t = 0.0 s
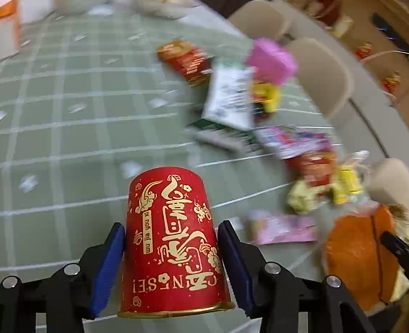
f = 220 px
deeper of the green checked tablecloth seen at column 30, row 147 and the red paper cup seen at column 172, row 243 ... The green checked tablecloth.
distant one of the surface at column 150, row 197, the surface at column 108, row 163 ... The surface at column 108, row 163.
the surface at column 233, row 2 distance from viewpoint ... 1320 mm.
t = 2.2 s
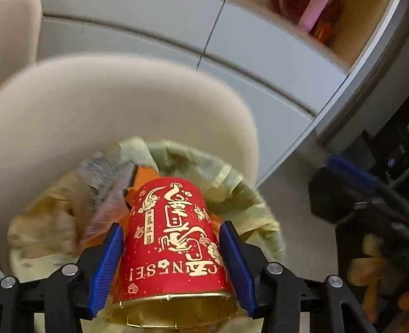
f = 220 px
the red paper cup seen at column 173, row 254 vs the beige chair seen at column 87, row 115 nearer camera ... The red paper cup.
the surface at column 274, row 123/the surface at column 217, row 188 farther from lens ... The surface at column 274, row 123.
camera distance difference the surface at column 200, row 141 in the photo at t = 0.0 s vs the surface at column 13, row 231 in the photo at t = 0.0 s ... 137 mm.
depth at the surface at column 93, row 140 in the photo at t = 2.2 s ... 198 mm.
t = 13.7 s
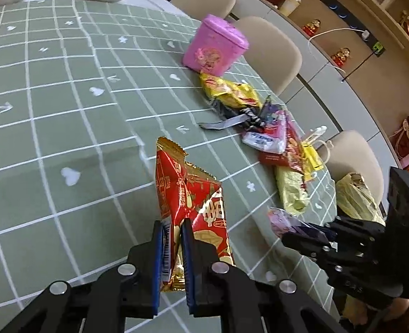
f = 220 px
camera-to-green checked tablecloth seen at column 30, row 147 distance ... 135 mm.
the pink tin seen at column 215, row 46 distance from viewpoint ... 297 mm.
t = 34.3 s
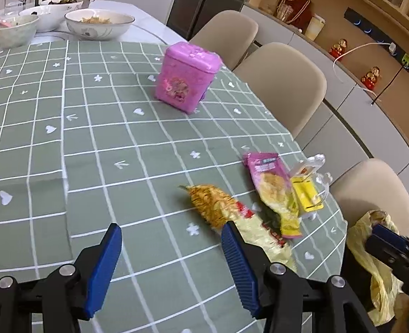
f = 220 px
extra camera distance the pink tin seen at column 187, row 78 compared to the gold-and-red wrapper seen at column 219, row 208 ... 78 mm.
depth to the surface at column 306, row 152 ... 1054 mm.
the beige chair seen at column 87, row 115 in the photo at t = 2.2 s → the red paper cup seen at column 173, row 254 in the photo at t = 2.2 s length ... 164 mm.
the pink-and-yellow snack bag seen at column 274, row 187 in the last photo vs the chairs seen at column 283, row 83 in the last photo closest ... The pink-and-yellow snack bag.
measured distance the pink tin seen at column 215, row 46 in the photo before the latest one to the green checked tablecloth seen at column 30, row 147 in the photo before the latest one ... 281 mm.
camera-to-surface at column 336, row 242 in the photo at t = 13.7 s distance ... 220 mm.
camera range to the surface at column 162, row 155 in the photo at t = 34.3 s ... 268 mm.
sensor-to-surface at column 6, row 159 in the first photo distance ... 141 mm.
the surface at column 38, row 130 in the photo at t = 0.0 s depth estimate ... 172 mm.
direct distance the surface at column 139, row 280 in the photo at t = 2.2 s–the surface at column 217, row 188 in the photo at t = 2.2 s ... 169 mm.
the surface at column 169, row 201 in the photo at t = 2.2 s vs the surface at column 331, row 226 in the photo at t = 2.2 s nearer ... The surface at column 169, row 201 in the photo at t = 2.2 s.
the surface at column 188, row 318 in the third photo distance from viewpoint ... 140 mm.
